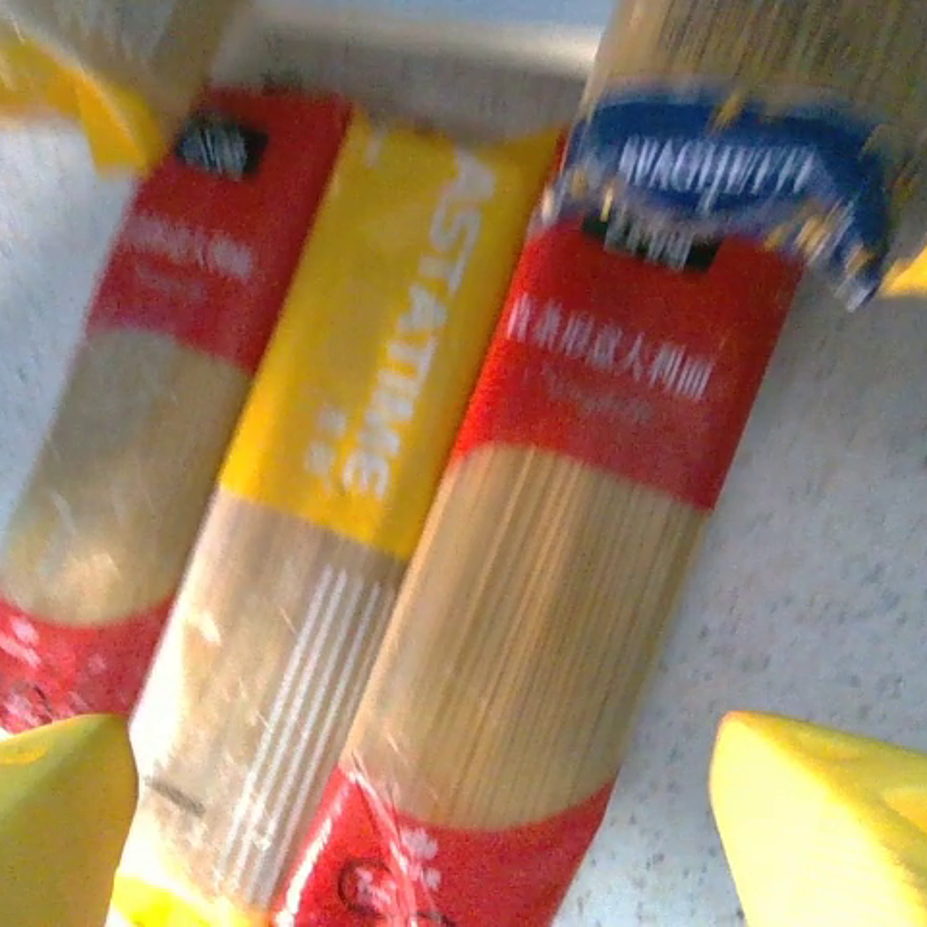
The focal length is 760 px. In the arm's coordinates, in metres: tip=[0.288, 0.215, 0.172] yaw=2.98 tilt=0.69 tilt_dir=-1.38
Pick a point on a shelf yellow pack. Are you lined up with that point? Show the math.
Shelf yellow pack: at (118, 68)
Spot straight below the gripper: (549, 671)
Error right in the picture: about -0.106 m
Error up in the picture: about 0.169 m
Picture right, in the arm's axes = (cos(yaw), sin(yaw)) = (cos(2.98), sin(2.98)) = (-0.987, 0.161)
Picture up, in the arm's axes = (-sin(yaw), cos(yaw)) = (-0.161, -0.987)
Move = error right * picture right + error up * picture up = -0.106 * (-0.987, 0.161) + 0.169 * (-0.161, -0.987) = (0.077, -0.184) m
New position = tip + move = (0.288, 0.215) + (0.077, -0.184) = (0.365, 0.031) m
Distance to move = sqrt(0.077^2 + (-0.184)^2) = 0.199 m
Lined up (within 0.02 m)? 0.199 >= 0.02, so no
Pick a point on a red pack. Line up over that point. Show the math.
Red pack: at (207, 246)
Spot straight below the gripper: (549, 671)
Error right in the picture: about -0.115 m
Error up in the picture: about 0.147 m
Picture right, in the arm's axes = (cos(yaw), sin(yaw)) = (cos(2.98), sin(2.98)) = (-0.987, 0.161)
Picture up, in the arm's axes = (-sin(yaw), cos(yaw)) = (-0.161, -0.987)
Move = error right * picture right + error up * picture up = -0.115 * (-0.987, 0.161) + 0.147 * (-0.161, -0.987) = (0.090, -0.164) m
New position = tip + move = (0.288, 0.215) + (0.090, -0.164) = (0.378, 0.051) m
Distance to move = sqrt(0.090^2 + (-0.164)^2) = 0.187 m
Lined up already (within 0.02 m)? 0.187 >= 0.02, so no
